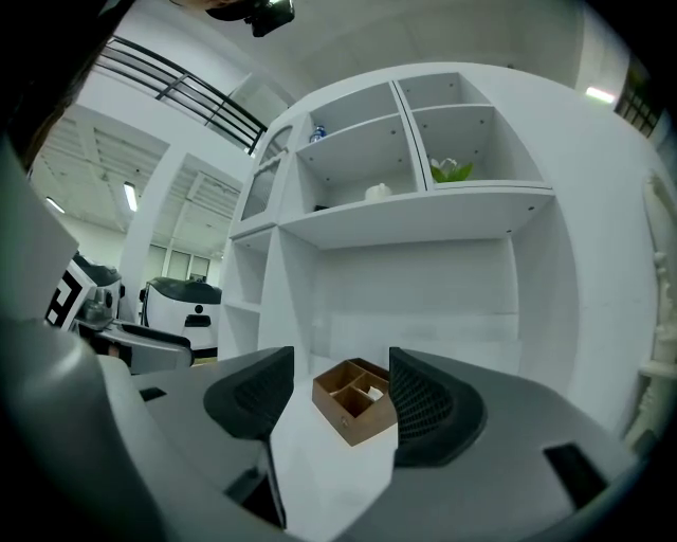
Question: Determine whether the point at (x=475, y=313) is positioned farther from the camera than the point at (x=306, y=409). Write 1 for yes and 0 for no.
Answer: 1

Question: Who is nearer to the camera, the point at (x=387, y=264) or the point at (x=311, y=227)? Tell me briefly.
Answer: The closer one is the point at (x=311, y=227).

Question: Can you see whether the point at (x=201, y=246) or the point at (x=229, y=291) is farther from the camera? Tell me briefly.
Answer: The point at (x=201, y=246), it's more distant.

Question: What's the distance from my viewpoint to the point at (x=314, y=210)? I need it in centimeters. Tell me briefly.
Answer: Approximately 62.8 cm.

